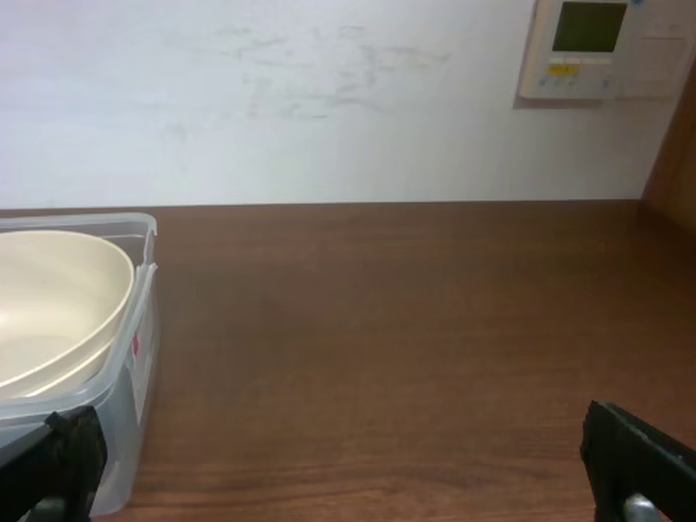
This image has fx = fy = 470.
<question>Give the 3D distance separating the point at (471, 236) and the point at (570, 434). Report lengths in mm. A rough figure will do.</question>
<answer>293</answer>
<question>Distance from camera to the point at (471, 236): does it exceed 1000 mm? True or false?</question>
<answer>false</answer>
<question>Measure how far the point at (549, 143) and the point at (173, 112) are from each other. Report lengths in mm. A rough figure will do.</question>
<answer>485</answer>
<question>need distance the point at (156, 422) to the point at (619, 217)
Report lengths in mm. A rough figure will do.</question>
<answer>623</answer>
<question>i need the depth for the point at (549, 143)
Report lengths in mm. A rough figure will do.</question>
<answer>637</answer>
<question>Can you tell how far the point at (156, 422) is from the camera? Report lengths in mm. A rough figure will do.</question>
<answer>302</answer>
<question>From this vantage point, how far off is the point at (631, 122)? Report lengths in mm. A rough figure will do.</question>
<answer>638</answer>
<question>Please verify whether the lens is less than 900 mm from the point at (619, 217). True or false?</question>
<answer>true</answer>
